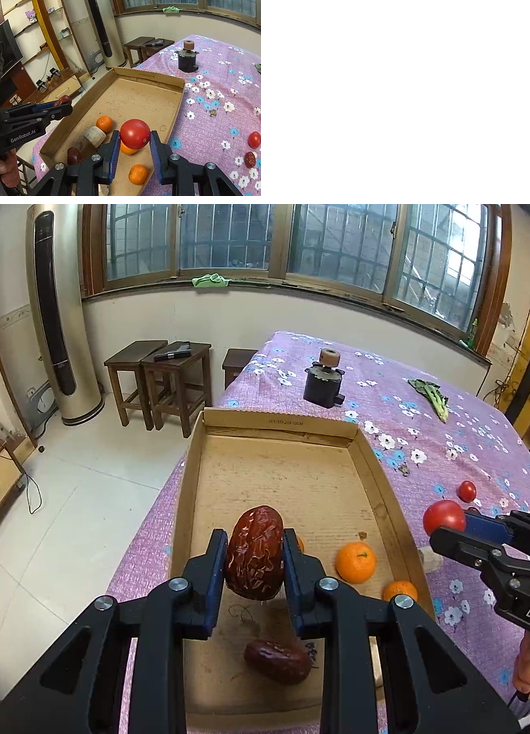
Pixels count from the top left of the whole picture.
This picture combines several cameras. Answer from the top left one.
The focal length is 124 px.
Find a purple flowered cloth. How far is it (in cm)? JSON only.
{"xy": [221, 88], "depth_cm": 26.2}
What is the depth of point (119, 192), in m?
0.157
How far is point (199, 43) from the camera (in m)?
0.498
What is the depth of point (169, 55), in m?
0.423
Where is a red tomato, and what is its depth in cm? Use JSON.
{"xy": [135, 133], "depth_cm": 10.8}
